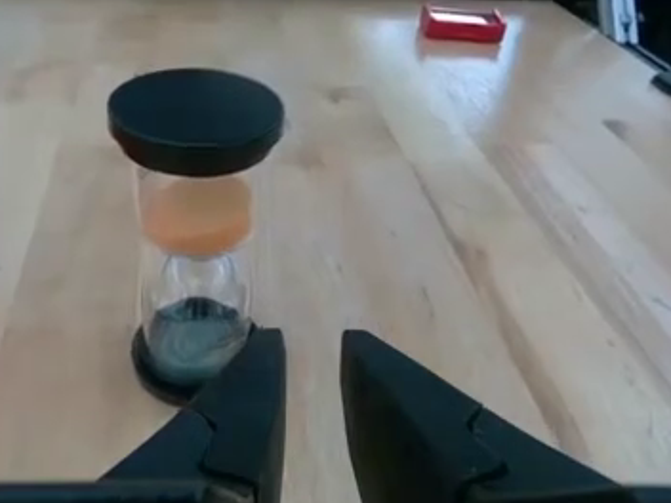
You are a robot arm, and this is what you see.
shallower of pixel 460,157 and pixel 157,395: pixel 157,395
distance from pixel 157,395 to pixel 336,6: 16.9 inches
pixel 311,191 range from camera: 12.1 inches
